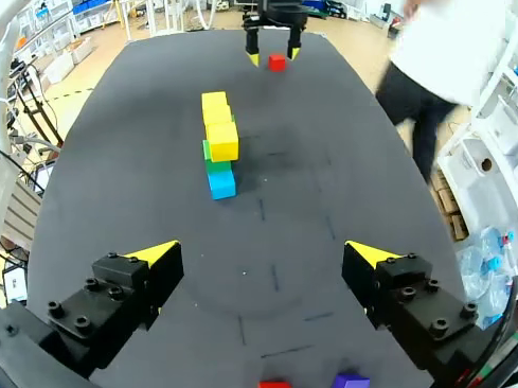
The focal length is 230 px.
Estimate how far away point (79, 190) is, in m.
0.26
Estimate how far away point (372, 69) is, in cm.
203.6
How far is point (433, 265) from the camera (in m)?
0.24
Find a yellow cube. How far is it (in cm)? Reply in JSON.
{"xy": [222, 136], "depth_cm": 22.8}
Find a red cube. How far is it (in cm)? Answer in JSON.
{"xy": [277, 62], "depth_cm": 46.7}
